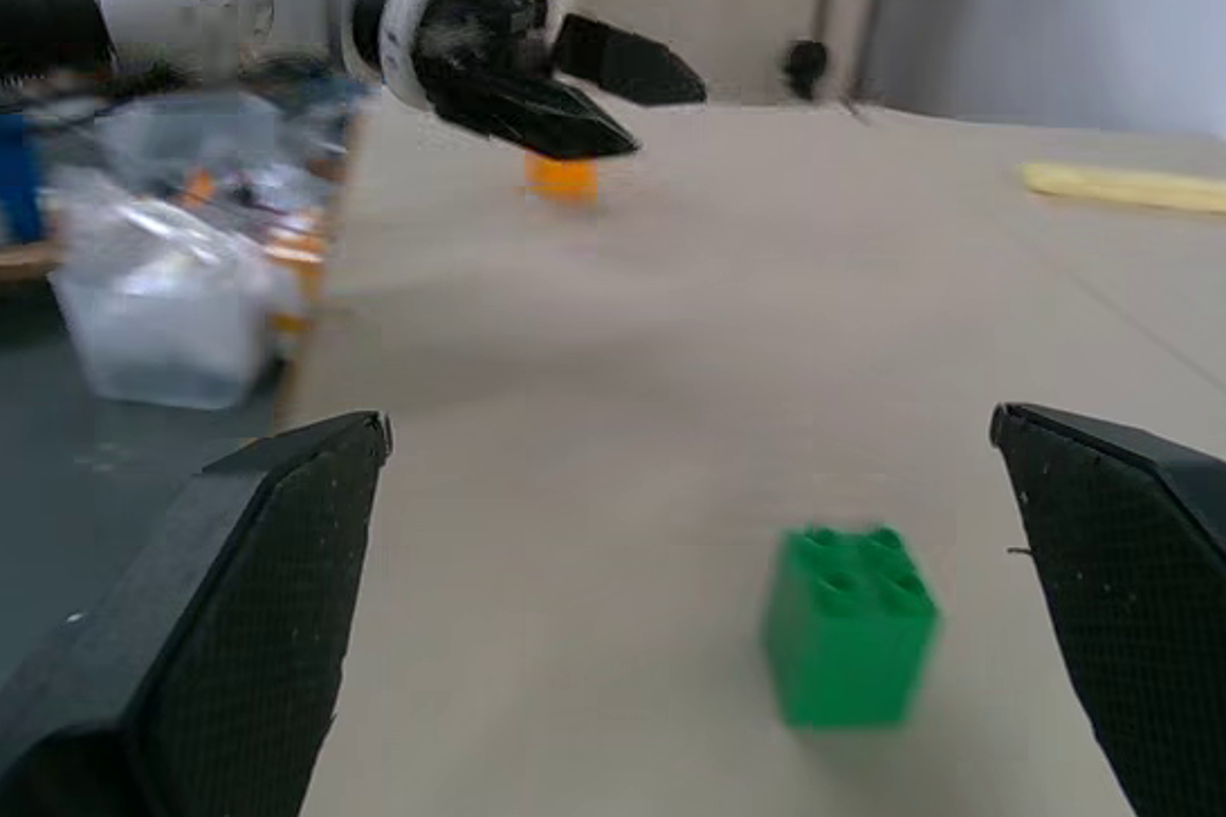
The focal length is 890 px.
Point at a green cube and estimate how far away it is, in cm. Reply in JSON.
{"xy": [852, 618], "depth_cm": 19.9}
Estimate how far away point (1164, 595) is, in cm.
7.2
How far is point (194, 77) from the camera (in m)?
0.336
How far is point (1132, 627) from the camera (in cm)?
7.6
